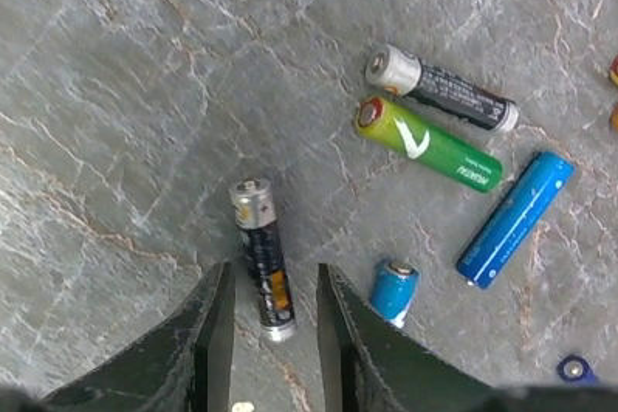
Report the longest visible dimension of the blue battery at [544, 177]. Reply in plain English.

I'd put the blue battery at [544, 177] at 4.2cm.

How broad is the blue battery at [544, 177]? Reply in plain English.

Maybe 1.1cm.

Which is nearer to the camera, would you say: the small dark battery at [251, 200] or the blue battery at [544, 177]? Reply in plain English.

Pretty sure it's the small dark battery.

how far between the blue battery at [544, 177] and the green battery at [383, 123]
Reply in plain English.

Looks like 5.6cm.

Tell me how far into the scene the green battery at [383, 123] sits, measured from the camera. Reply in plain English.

Estimated at 14.3cm.

